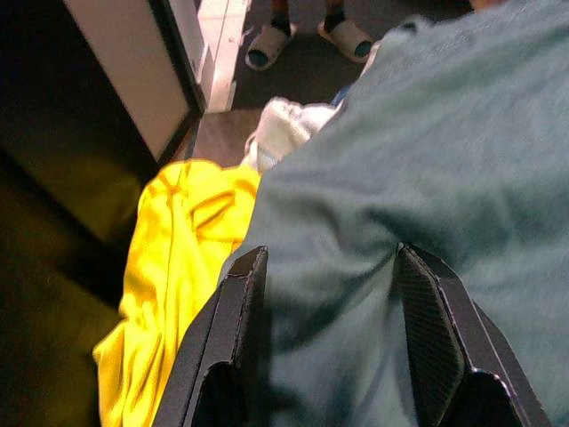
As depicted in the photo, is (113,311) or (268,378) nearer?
(268,378)

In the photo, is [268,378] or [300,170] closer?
[268,378]

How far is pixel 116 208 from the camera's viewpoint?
8.83 inches

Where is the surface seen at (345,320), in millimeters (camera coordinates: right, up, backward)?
(17, -30, -105)

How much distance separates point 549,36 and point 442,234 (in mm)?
90

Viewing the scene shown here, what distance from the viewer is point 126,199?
237 millimetres

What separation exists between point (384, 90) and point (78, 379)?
18.1cm

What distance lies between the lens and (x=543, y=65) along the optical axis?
0.415 feet

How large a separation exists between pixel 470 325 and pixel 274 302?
53 millimetres

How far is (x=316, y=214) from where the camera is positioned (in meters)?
0.118

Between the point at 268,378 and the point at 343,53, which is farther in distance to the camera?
the point at 343,53

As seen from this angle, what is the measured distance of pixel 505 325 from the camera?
0.093 m

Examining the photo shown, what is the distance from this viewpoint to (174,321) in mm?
183

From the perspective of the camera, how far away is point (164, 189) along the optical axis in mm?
243

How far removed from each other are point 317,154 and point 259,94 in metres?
1.034

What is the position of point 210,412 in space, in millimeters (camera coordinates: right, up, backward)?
(-15, -37, -69)

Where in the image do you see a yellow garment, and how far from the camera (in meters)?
[169, 267], 0.199 meters

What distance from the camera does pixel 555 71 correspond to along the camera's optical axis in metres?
0.125
